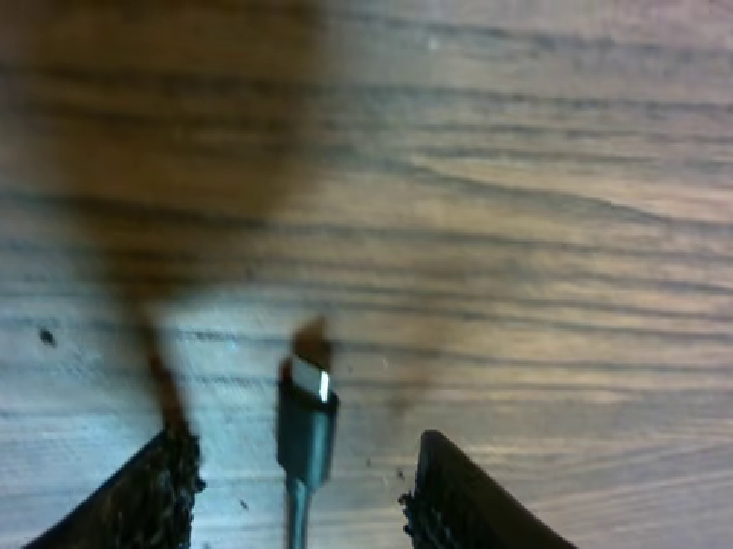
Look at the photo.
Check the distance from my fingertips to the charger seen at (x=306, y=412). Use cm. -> Approx. 0.8cm.
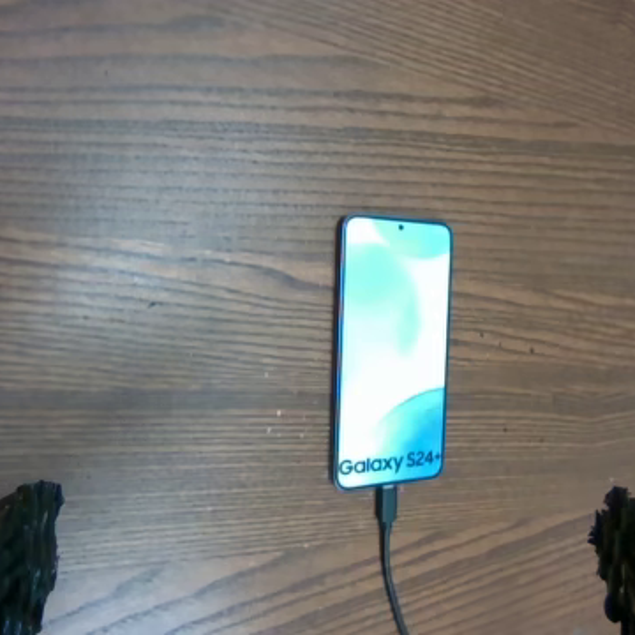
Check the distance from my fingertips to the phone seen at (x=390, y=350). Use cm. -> Approx. 24.7cm.
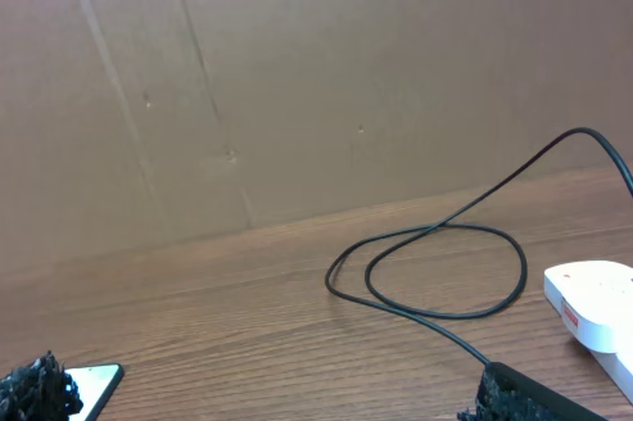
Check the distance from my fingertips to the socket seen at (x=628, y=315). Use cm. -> Approx. 26.6cm.
